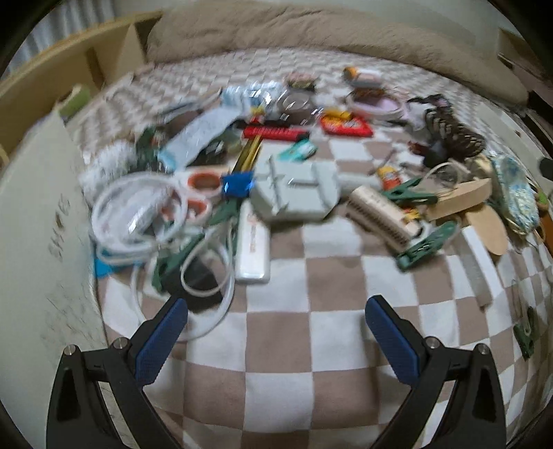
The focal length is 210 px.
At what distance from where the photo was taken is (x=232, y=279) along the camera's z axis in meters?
0.135

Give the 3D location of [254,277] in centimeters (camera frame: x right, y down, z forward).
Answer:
(-1.3, 2.6, 13.5)

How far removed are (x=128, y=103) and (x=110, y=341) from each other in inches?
20.88

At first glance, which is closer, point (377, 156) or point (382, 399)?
point (382, 399)

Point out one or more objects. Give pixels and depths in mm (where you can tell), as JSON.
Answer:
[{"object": "white cable coil", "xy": [131, 214]}, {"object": "tall white box wall", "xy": [37, 241]}, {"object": "grey pouch", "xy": [297, 193], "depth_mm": 148}]

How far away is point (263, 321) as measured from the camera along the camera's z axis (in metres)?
0.123

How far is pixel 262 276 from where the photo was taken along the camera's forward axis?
13.5 centimetres

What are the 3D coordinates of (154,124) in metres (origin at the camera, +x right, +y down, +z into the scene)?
(-0.197, -0.186, 0.273)

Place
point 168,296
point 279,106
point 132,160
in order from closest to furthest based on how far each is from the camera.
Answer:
point 168,296 → point 132,160 → point 279,106

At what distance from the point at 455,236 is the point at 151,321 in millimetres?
221

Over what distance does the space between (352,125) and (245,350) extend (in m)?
0.263

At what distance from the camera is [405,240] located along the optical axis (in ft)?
0.410

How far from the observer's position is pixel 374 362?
102mm

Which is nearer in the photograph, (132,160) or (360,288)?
(360,288)

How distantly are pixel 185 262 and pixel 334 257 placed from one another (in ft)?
0.320

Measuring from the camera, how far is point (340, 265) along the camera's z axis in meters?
0.138

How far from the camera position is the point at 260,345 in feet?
0.378

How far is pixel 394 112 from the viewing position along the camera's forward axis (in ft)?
0.726
